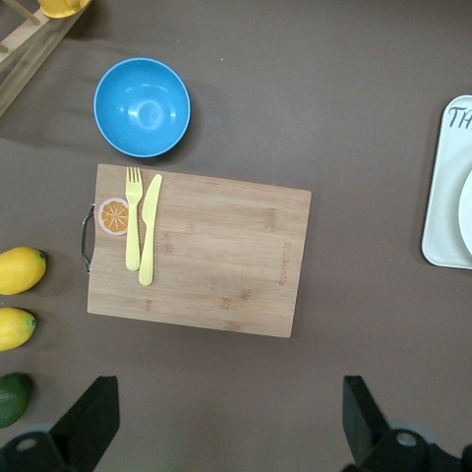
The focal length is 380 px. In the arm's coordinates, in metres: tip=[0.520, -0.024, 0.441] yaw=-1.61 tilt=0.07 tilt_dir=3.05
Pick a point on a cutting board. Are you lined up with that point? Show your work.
Cutting board: pixel (229, 236)
Going straight down, the gripper lands at: (250, 235)
Offset right in the image ~ -0.033 m
Offset up in the image ~ -0.001 m
Image right, in the arm's axes = (cos(yaw), sin(yaw)) = (cos(-1.61), sin(-1.61)) = (-0.039, -0.999)
Image up, in the arm's axes = (-sin(yaw), cos(yaw)) = (0.999, -0.039)
Move = offset right * image right + offset up * image up = -0.033 * (-0.039, -0.999) + (-0.001) * (0.999, -0.039) = (0.000, 0.033) m
Goal = tip + move = (0.520, -0.024) + (0.000, 0.033) = (0.520, 0.009) m
Length of the move = sqrt(0.000**2 + 0.033**2) = 0.033 m
Lined up (within 0.02 m)? 0.033 >= 0.02, so no
